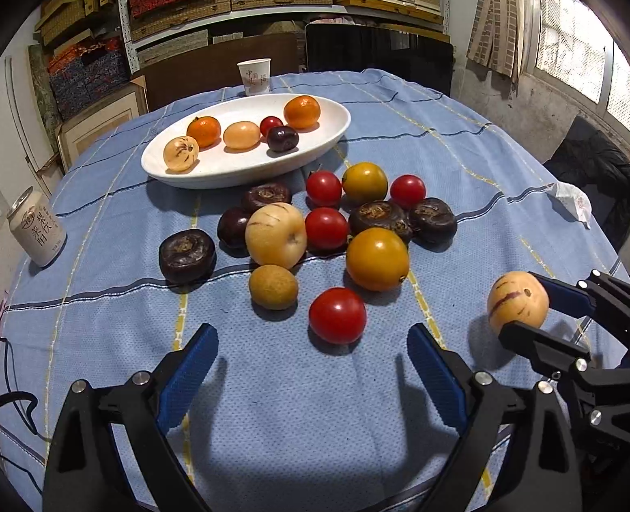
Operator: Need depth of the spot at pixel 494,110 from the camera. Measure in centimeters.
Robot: 106.0 cm from the camera.
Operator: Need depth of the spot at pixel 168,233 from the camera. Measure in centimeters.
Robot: 19.3 cm from the camera.
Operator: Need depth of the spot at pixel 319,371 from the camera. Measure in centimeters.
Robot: 12.5 cm from the camera.
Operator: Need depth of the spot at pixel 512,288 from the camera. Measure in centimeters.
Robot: 9.8 cm from the camera.
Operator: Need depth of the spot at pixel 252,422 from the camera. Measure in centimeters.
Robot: 10.6 cm from the camera.
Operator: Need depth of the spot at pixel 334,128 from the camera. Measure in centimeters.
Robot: 26.5 cm from the camera.
